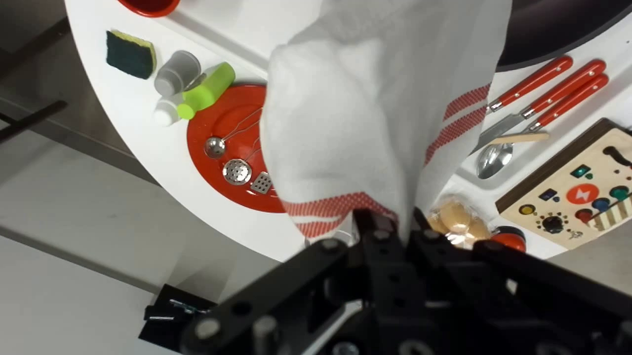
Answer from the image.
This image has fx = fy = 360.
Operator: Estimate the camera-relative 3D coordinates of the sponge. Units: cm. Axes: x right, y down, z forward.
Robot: (-26.0, -16.8, 51.2)
